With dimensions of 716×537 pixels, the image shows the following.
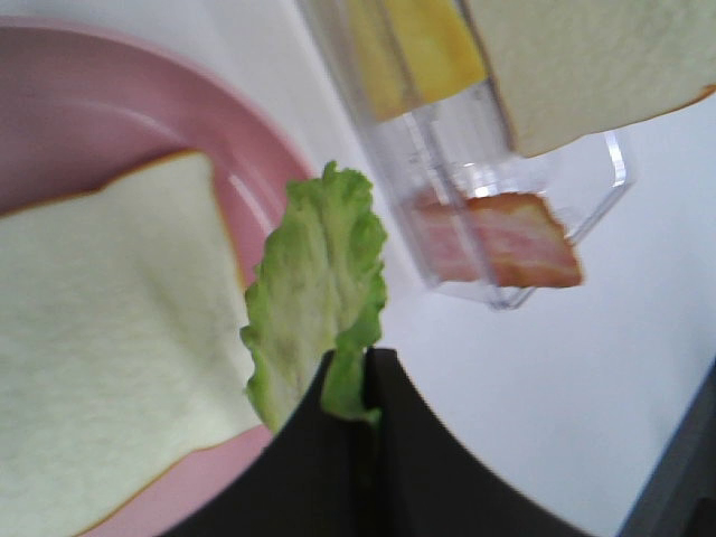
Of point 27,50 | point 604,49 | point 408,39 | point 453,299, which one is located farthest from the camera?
point 453,299

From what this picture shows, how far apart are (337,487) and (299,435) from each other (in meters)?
0.015

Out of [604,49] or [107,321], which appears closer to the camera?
[107,321]

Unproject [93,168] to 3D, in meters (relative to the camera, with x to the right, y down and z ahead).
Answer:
(-0.092, -0.026, 0.194)

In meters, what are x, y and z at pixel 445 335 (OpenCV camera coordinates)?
(0.049, 0.050, 0.303)

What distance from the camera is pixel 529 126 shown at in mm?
312

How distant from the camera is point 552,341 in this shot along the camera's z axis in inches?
14.11

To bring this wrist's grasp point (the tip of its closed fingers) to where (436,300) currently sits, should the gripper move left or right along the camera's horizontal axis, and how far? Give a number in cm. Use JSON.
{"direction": "right", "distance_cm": 4.4}

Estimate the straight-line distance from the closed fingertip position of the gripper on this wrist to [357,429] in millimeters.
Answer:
27

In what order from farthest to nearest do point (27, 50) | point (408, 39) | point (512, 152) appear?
point (512, 152)
point (408, 39)
point (27, 50)

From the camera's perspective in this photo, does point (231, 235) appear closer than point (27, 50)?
No

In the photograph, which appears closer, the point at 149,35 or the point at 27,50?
the point at 27,50

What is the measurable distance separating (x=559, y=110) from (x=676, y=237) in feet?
0.756

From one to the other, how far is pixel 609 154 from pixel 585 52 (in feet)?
0.233

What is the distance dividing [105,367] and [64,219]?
48 mm

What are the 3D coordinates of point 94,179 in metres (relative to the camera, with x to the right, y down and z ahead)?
(-0.091, -0.022, 0.194)

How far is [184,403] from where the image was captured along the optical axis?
190 mm

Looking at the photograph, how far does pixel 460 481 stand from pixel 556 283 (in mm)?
159

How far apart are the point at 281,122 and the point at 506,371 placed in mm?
199

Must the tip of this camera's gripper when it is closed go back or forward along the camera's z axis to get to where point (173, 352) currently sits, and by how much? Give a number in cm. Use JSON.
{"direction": "forward", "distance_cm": 6.7}

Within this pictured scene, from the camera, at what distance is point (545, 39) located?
28.4cm

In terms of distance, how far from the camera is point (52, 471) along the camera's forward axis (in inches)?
6.59

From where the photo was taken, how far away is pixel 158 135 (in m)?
0.202

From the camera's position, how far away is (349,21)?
24.2cm

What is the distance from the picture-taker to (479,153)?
31.6cm

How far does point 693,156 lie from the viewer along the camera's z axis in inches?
18.62

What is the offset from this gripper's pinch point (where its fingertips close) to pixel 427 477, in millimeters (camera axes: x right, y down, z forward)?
(9, -2, -49)
